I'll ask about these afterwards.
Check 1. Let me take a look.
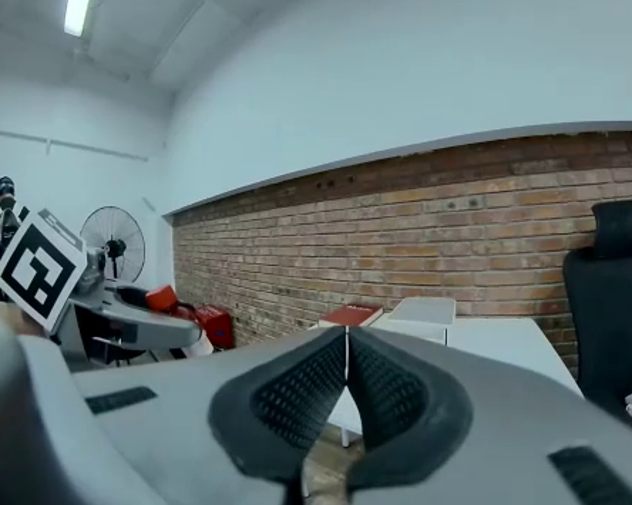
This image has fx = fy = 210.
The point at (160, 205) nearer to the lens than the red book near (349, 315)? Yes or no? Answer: No.
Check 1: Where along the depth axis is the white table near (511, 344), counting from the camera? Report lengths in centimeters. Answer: 44.9
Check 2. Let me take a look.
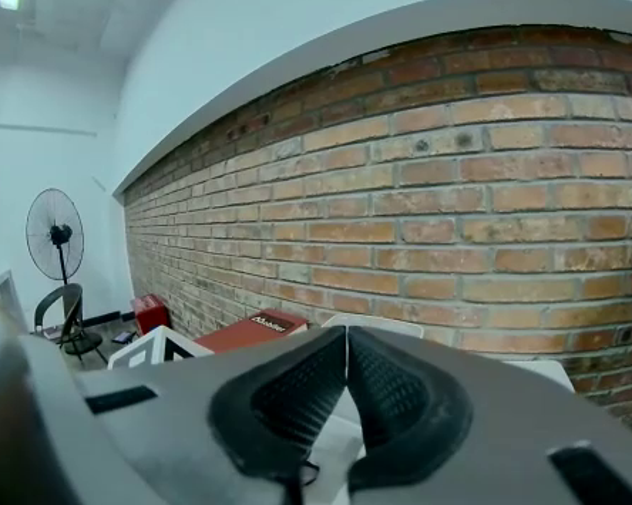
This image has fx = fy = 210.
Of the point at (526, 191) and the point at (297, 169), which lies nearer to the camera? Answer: point at (526, 191)
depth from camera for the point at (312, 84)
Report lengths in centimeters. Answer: 45.4
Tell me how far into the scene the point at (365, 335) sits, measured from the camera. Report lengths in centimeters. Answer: 10.3
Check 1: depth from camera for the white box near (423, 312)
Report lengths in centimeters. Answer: 63.5
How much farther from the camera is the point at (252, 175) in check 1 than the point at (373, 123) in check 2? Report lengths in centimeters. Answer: 76.4
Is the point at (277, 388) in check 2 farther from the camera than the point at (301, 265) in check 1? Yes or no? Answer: No.
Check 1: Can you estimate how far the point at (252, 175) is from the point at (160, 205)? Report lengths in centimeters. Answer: 183.7
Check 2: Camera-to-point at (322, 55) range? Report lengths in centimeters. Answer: 34.3
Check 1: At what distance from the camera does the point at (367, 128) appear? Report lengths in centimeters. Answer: 71.9
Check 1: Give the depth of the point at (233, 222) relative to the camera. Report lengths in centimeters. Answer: 154.0
